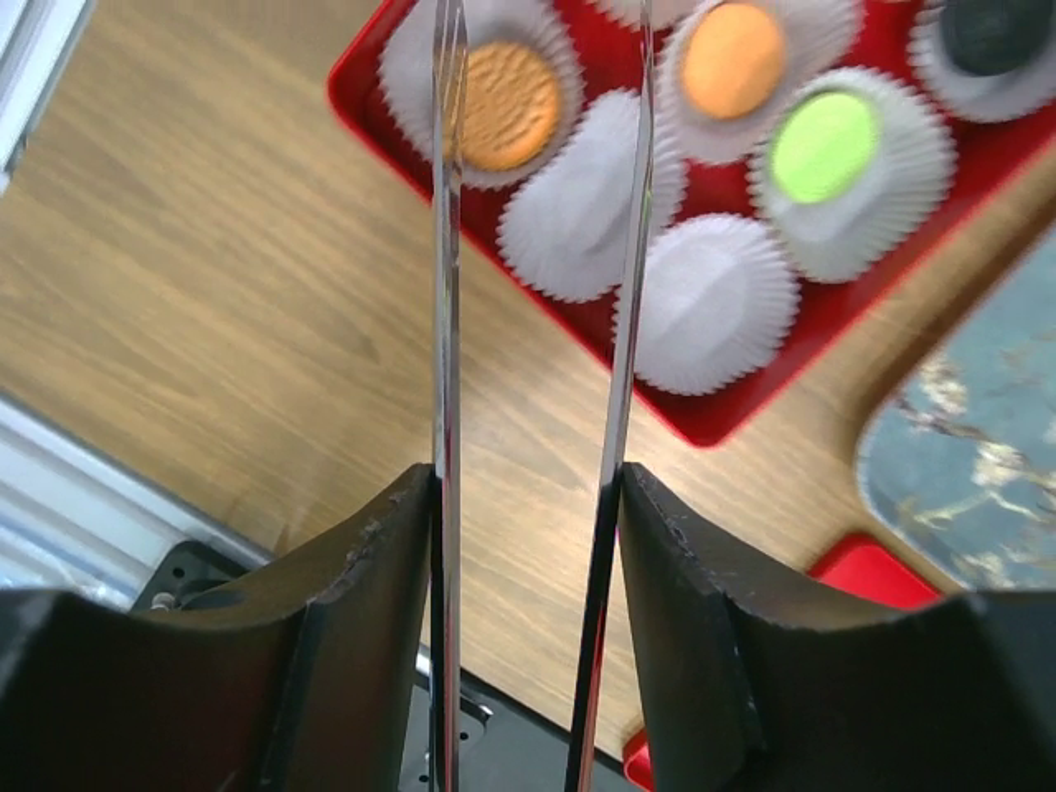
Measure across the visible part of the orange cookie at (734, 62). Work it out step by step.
Real size ~ 3.9 cm
Edges: (693, 35), (774, 89)
Size in the image = sqrt((774 - 693)**2 + (89 - 35)**2) = 97 px
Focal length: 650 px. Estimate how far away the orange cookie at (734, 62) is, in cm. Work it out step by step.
Distance from the camera = focal length * real size / size in the image = 650 * 3.9 / 97 = 26.1 cm
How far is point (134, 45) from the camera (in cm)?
26.6
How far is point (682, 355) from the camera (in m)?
0.29
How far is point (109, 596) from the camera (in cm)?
34.4
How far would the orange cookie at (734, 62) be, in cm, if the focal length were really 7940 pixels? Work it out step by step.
Distance from the camera = focal length * real size / size in the image = 7940 * 3.9 / 97 = 319.2 cm
